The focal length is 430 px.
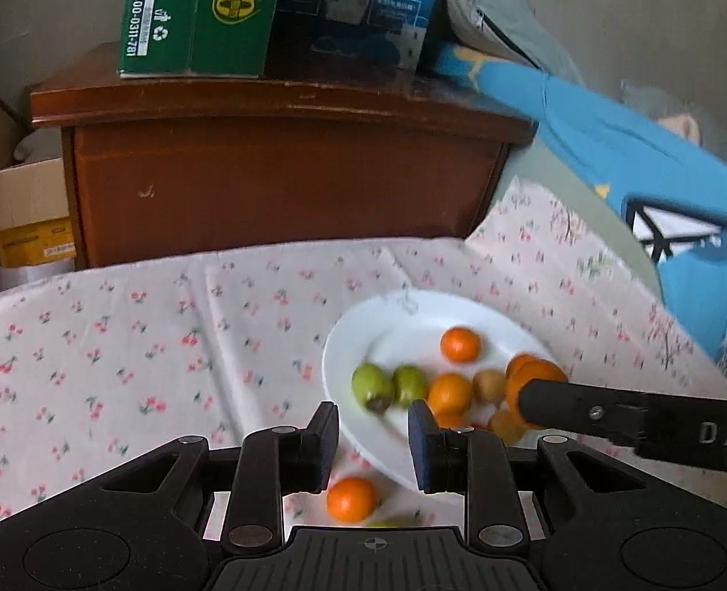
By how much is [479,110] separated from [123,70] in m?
0.325

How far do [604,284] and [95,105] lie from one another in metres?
0.467

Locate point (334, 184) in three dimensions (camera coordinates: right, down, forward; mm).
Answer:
(-28, -105, 397)

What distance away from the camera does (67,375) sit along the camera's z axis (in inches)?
9.66

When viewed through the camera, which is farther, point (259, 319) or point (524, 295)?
point (524, 295)

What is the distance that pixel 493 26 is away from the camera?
439 millimetres

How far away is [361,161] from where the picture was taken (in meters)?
0.392

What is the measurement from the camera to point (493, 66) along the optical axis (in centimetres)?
48.2

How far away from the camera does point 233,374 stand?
0.937ft

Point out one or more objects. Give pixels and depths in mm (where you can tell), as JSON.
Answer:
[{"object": "brown wooden cabinet", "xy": [285, 170], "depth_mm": 365}, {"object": "orange", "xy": [540, 374]}, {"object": "white plate", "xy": [348, 354], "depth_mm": 311}, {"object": "blue garment", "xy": [663, 188], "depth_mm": 309}]

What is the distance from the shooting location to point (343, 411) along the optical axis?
0.266m

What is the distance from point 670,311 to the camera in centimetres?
31.1

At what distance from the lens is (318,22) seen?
0.495 m

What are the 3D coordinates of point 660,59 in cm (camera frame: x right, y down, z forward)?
(85.1, -69.6, 87.2)

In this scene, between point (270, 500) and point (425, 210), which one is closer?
point (270, 500)

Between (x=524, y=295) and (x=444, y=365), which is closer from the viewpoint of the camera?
(x=444, y=365)

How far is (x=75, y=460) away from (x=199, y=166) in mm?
244
